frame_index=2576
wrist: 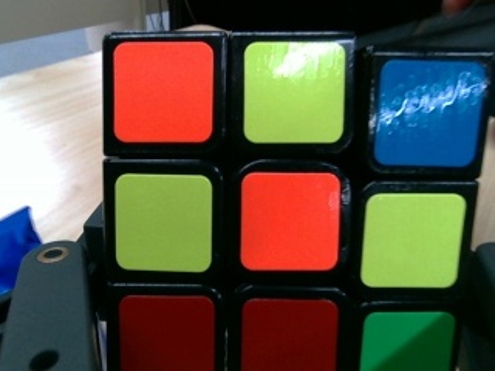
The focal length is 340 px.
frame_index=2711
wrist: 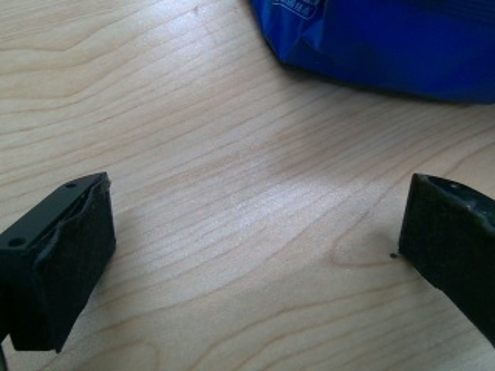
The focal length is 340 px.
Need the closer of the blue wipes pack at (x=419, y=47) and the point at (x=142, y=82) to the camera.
the blue wipes pack at (x=419, y=47)
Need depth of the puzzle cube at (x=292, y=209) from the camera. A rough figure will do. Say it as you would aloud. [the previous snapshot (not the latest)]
three inches
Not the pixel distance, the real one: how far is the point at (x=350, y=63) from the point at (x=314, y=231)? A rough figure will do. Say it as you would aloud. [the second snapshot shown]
two inches
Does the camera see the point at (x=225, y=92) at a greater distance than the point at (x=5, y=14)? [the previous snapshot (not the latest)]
no
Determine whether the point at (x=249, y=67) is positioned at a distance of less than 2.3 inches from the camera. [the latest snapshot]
no
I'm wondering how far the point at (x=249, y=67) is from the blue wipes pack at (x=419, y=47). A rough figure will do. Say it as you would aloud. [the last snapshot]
two inches
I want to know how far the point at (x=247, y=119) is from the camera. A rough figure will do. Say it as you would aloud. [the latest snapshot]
five inches
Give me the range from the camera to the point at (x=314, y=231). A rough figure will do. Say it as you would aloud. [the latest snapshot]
four inches
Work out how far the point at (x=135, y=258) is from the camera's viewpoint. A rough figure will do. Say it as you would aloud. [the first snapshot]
three inches
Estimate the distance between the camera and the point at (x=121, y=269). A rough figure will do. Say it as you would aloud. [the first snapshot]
three inches
